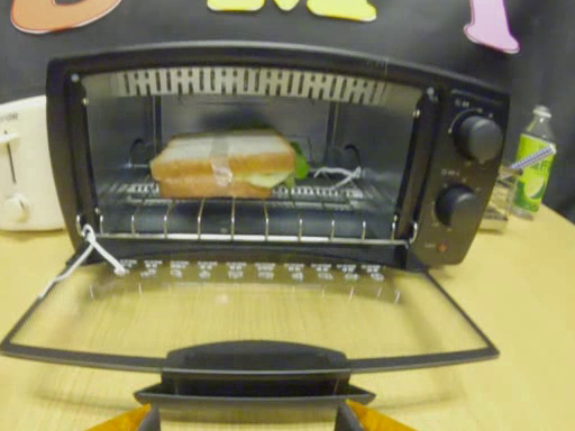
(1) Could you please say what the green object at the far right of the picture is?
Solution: A green drink bottle
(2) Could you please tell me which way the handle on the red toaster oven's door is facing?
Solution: The toaster oven is actually black, not red, and its door handle faces toward the camera.
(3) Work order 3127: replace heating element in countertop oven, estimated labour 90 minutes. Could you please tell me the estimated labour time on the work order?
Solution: The estimated labour time is 90 minutes.
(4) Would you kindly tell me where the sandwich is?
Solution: The sandwich is on the wire rack inside the toaster oven.
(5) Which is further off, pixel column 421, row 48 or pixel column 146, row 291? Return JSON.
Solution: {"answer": "pixel column 421, row 48"}
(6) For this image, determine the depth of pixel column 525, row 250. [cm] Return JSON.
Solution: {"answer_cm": 39.7}
